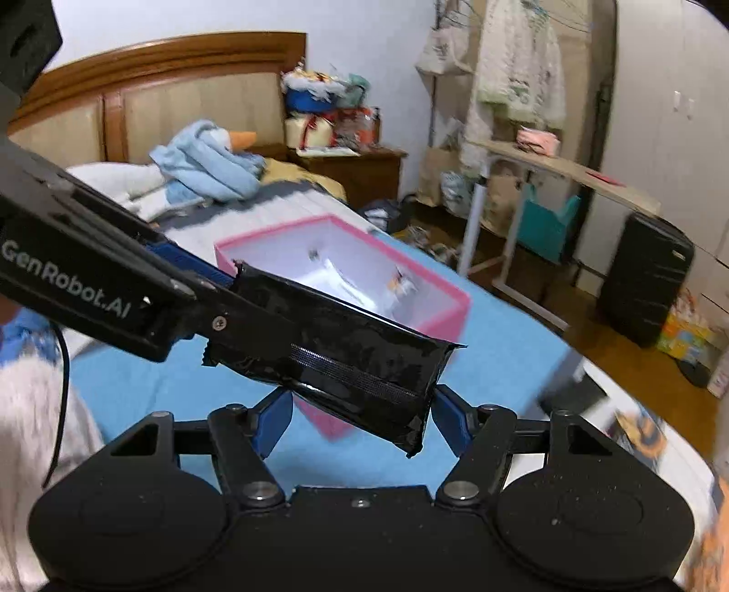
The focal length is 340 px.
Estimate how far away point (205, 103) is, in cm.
97.8
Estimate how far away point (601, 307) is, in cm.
125.4
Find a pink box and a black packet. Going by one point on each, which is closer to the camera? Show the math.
Pink box: pixel (292, 249), depth ≈ 52.9 cm
Black packet: pixel (360, 366), depth ≈ 14.7 cm
Compare the depths: 14.7 < 52.9
Answer: black packet
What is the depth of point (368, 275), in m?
0.517
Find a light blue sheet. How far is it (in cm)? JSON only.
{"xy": [512, 354], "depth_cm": 46.0}
